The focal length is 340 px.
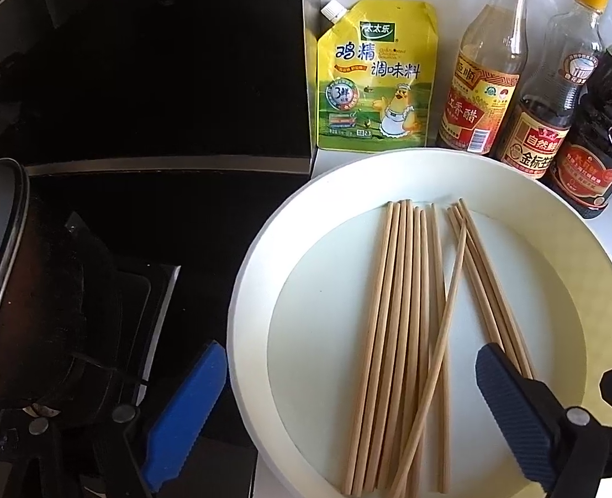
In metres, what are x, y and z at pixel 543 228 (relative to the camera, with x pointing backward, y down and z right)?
(-0.244, -0.019, 0.206)

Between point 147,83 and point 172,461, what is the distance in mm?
346

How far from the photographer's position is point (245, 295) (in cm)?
20.5

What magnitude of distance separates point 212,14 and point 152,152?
0.671ft

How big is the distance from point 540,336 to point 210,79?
372mm

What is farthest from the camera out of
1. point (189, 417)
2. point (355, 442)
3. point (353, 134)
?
point (353, 134)

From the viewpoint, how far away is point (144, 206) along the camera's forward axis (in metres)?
0.36

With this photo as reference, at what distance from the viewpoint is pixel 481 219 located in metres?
0.28

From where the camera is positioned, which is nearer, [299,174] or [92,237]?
[92,237]

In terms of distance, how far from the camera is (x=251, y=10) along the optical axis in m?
0.23

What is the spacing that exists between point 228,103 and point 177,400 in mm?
300

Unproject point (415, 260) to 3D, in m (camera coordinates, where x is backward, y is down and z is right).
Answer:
(-0.260, 0.009, 0.087)

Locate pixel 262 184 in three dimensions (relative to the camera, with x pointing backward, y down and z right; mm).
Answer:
(-357, -69, -48)

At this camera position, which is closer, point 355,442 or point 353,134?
point 355,442

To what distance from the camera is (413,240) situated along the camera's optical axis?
271 millimetres

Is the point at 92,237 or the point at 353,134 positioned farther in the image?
the point at 353,134

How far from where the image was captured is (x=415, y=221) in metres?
0.28

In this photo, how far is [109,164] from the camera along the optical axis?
1.319 feet

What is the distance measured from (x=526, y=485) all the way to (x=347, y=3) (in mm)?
448

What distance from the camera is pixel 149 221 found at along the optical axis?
13.55 inches

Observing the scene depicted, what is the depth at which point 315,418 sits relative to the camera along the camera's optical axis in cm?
20.5

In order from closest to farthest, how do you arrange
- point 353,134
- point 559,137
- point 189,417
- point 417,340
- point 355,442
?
point 189,417
point 355,442
point 417,340
point 559,137
point 353,134

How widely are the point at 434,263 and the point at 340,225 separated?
0.09 metres
